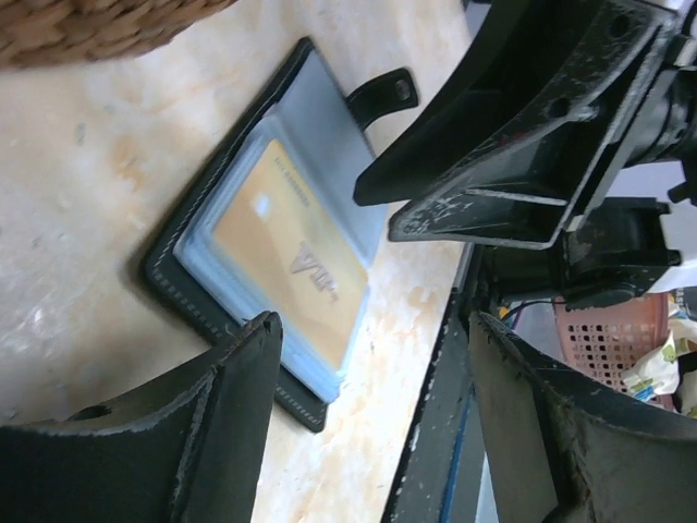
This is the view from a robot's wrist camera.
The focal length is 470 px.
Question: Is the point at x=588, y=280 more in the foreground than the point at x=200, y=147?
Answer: nope

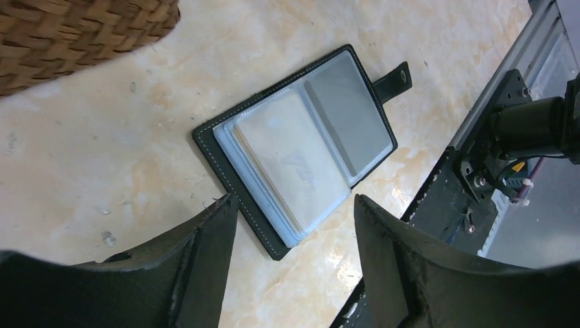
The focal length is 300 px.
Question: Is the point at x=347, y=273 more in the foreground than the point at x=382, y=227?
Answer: nope

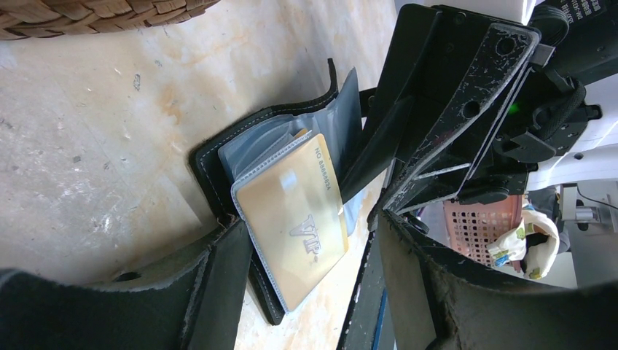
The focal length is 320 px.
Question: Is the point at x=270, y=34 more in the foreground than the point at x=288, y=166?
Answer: nope

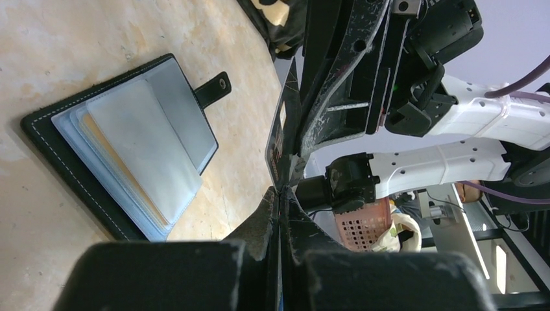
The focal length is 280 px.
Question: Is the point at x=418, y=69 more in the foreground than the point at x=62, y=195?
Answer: nope

